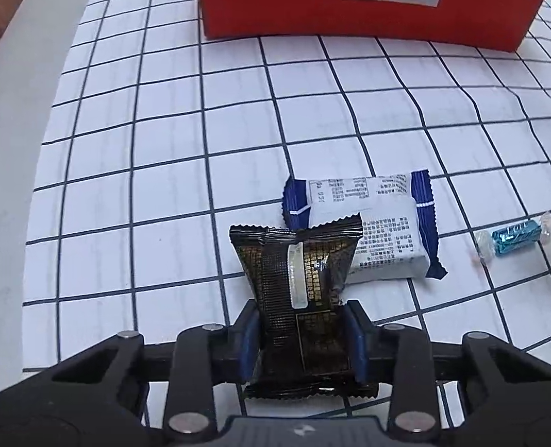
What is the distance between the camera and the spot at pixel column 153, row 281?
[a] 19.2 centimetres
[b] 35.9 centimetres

a

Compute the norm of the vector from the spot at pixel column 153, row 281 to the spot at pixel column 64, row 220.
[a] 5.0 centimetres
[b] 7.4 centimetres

b

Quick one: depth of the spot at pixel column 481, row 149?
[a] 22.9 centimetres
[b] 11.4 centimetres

a

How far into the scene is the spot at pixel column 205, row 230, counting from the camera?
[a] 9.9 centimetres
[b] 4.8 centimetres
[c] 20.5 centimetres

c

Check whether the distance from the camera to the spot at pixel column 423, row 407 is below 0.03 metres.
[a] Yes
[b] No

b

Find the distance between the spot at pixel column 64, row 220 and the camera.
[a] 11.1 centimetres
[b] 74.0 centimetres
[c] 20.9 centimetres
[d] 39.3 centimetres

c

